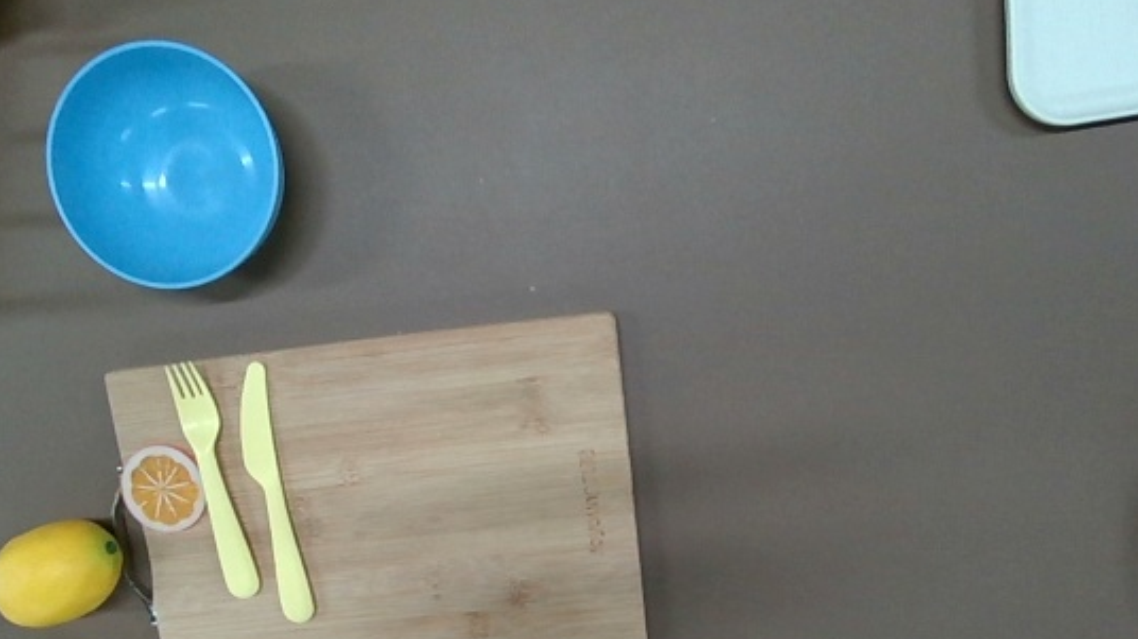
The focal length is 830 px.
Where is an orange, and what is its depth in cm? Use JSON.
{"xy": [162, 480], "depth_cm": 53.6}
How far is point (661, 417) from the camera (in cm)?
52.7
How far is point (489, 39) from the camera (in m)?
0.493
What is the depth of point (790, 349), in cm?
51.5
